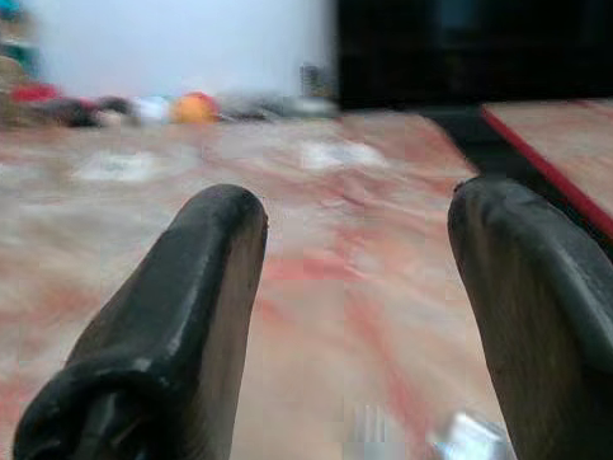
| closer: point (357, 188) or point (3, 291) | point (3, 291) |
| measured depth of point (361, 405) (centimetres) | 28 |
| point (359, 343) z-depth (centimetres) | 33 |
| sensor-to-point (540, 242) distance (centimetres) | 7 |
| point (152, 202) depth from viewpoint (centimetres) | 57 |
